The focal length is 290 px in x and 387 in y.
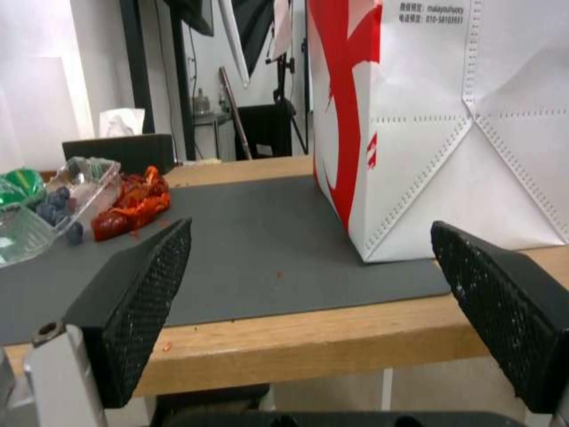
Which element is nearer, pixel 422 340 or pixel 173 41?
pixel 422 340

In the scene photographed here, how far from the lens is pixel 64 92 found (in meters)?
0.733

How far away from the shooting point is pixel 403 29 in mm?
220

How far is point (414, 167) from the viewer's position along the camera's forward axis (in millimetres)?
242

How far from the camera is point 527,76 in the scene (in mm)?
229

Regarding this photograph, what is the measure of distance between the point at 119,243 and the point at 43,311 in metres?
0.120

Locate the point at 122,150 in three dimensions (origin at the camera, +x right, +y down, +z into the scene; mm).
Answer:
(-400, -116, 698)

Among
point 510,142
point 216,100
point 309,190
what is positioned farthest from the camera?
point 216,100

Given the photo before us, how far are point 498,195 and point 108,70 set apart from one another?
100.9cm

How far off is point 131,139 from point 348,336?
68.9 centimetres

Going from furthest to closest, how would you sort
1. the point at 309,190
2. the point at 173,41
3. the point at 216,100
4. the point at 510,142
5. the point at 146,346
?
the point at 216,100
the point at 173,41
the point at 309,190
the point at 510,142
the point at 146,346

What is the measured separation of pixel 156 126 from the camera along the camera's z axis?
1.065 meters

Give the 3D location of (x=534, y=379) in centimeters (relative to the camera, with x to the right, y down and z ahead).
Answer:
(6.5, 3.2, 7.4)

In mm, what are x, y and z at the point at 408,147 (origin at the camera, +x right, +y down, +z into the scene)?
(102, -41, 238)

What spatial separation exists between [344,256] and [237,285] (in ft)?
0.338

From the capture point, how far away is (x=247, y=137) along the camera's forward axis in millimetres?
2857

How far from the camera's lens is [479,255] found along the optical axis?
9.3cm

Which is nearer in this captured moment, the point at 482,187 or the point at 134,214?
the point at 482,187

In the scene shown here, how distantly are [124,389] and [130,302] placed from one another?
0.67 inches

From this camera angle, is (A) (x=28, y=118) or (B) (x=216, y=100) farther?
(B) (x=216, y=100)

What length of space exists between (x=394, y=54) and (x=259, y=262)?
180mm

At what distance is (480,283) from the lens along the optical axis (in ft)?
0.304

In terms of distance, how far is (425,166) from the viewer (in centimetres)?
24.2
